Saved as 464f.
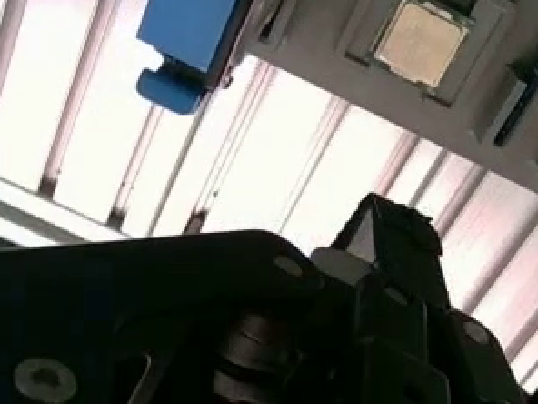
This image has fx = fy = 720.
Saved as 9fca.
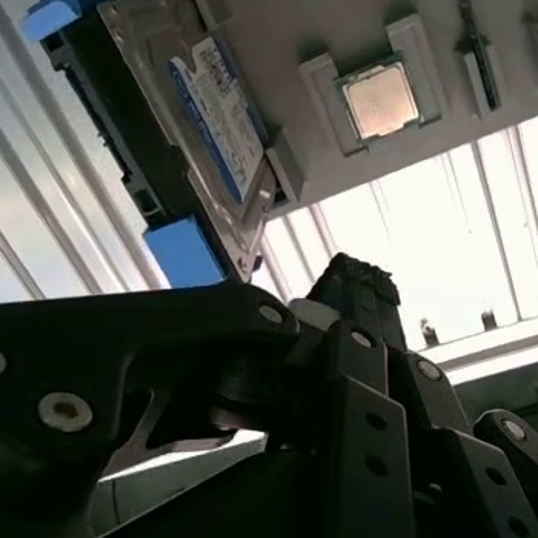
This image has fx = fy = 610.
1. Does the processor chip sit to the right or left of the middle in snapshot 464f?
Right.
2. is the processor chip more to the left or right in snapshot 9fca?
Right.
